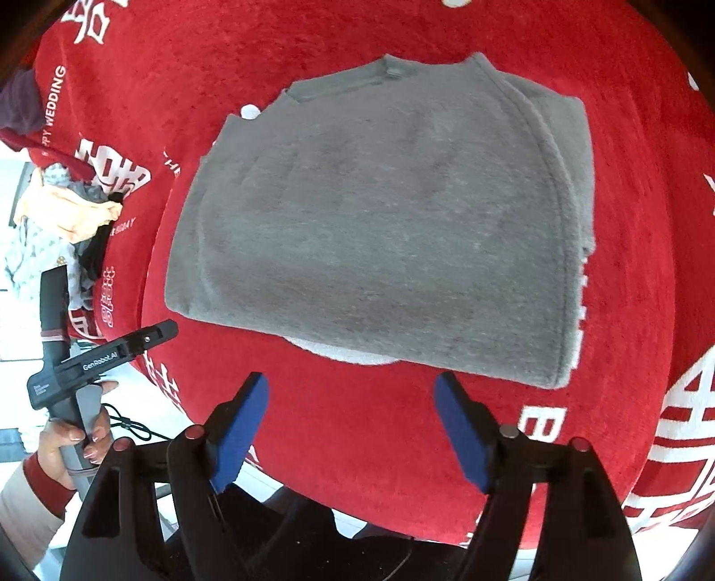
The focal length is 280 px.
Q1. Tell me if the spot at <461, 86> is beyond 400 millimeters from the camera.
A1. No

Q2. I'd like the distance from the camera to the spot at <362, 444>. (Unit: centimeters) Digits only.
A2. 20.0

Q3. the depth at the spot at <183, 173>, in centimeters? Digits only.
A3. 42.1

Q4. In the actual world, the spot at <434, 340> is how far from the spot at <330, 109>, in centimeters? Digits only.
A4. 24.4

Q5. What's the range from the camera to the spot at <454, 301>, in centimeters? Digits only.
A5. 16.7

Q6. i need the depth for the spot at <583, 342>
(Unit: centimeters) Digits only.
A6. 13.1

